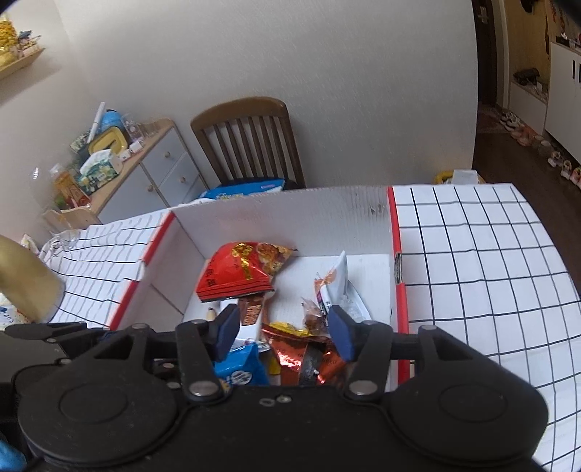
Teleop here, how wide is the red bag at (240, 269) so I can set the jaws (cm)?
The red bag at (240, 269): about 5.9 cm.

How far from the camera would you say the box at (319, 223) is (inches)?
The depth is 12.0 in.

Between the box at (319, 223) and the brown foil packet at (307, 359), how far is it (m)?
My estimate is 0.157 m.

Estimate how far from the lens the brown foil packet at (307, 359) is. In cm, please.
Maybe 19.8 cm.

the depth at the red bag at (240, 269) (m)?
Roughly 0.285 m.

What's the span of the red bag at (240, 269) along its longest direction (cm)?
Looks like 9.9 cm.

